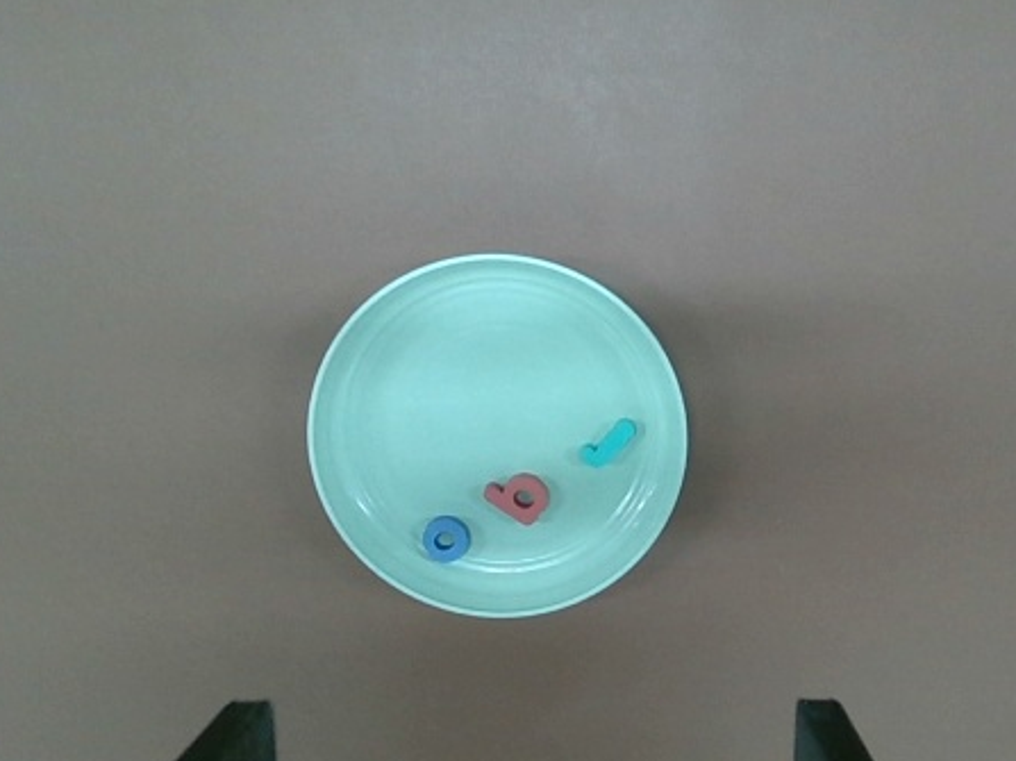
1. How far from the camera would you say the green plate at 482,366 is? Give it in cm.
47.2
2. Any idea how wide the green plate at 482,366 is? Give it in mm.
196
